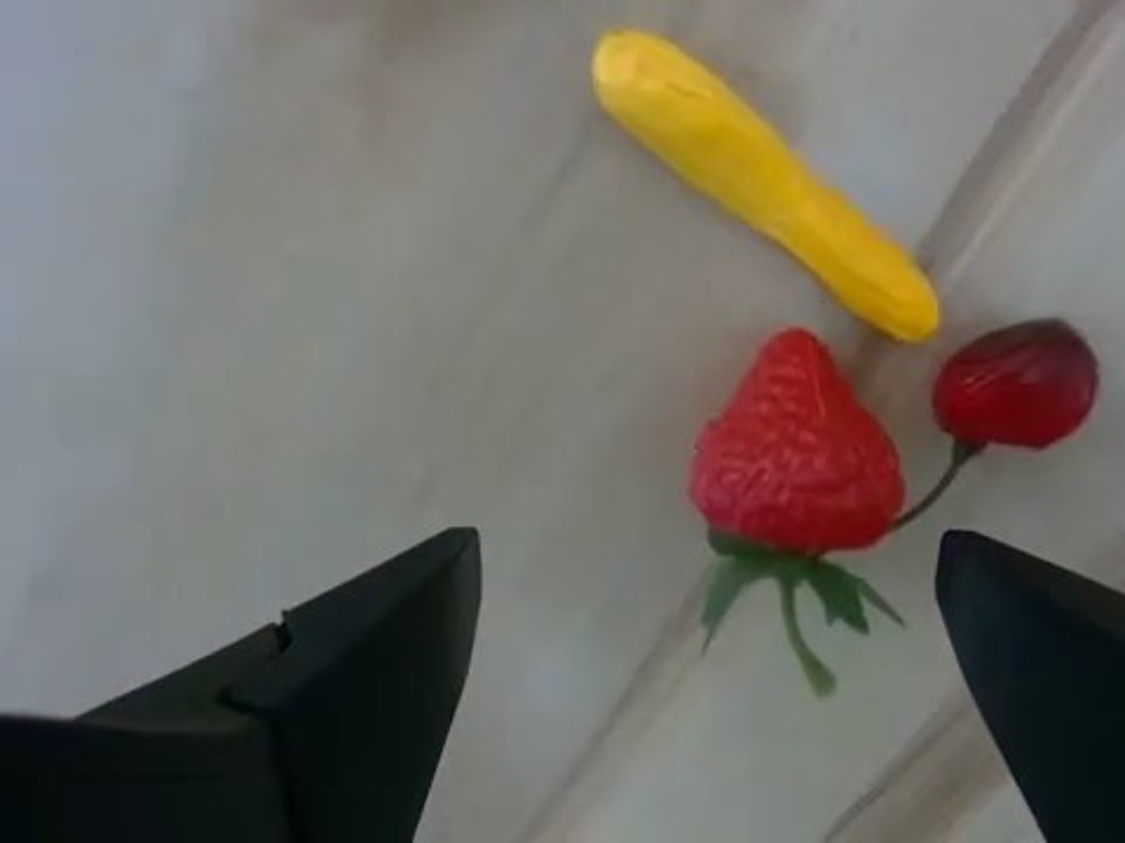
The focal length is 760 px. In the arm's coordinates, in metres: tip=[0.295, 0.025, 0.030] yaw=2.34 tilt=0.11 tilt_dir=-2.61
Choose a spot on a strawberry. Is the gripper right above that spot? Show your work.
Strawberry: at (795, 481)
Spot straight below the gripper: (706, 535)
Error right in the picture: about 0.011 m
Error up in the picture: about 0.011 m
Picture right, in the arm's axes = (cos(yaw), sin(yaw)) = (cos(2.34), sin(2.34)) = (-0.696, 0.718)
Picture up, in the arm's axes = (-sin(yaw), cos(yaw)) = (-0.718, -0.696)
Move = error right * picture right + error up * picture up = 0.011 * (-0.696, 0.718) + 0.011 * (-0.718, -0.696) = (-0.016, 0.000) m
Target = tip + move = (0.295, 0.025) + (-0.016, 0.000) = (0.279, 0.025) m
Length of the move = sqrt((-0.016)^2 + 0.000^2) = 0.016 m
Lined up (within 0.02 m)? 0.016 < 0.02, so yes
